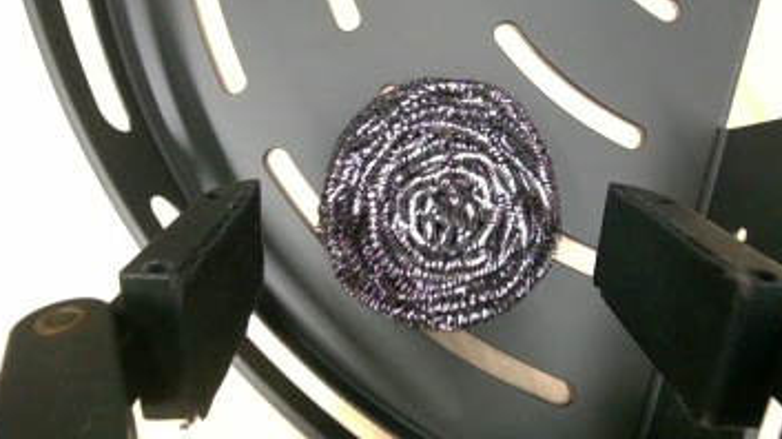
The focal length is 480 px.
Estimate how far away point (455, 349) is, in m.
0.146
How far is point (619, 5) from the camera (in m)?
0.145
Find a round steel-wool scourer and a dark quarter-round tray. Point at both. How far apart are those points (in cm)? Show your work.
Round steel-wool scourer: at (439, 209), depth: about 11.0 cm
Dark quarter-round tray: at (647, 67), depth: about 14.5 cm
Offset in the image plane: about 7.9 cm
Depth offset = 14.5 - 11.0 = 3.5 cm
Total distance = sqrt(offset in the image plane^2 + depth offset^2) = sqrt(7.9^2 + 3.5^2) = 8.6 cm
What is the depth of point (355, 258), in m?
0.114
